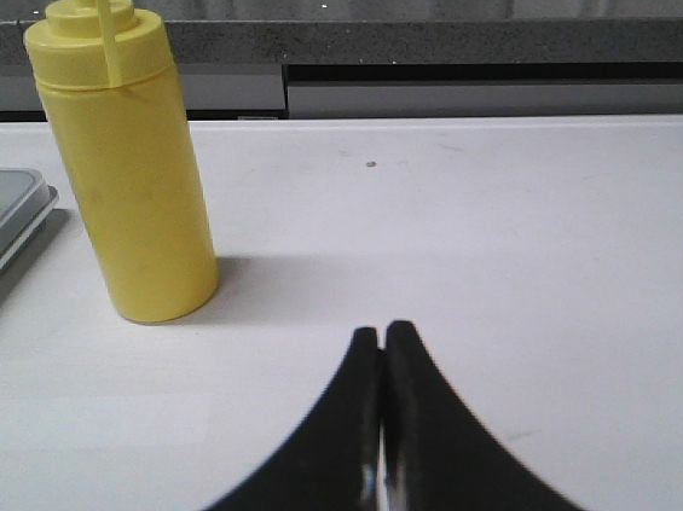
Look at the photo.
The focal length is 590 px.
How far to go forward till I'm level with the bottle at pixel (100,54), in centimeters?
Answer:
Around 16.6 cm to go.
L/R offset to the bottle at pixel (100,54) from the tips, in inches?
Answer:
Looks like 4.9 in to the left.
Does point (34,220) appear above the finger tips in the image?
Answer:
Yes.
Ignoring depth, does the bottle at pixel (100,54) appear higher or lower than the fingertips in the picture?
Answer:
The bottle at pixel (100,54) is higher in the picture.
